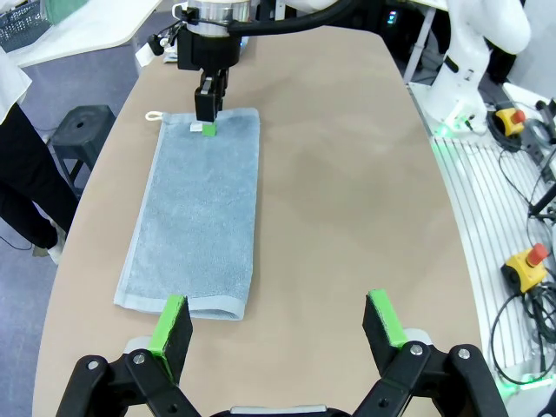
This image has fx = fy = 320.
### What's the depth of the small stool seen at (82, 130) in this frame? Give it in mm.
1173 mm or so.

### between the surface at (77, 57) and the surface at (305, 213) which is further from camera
The farther one is the surface at (77, 57).

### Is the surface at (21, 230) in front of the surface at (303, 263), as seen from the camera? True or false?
false

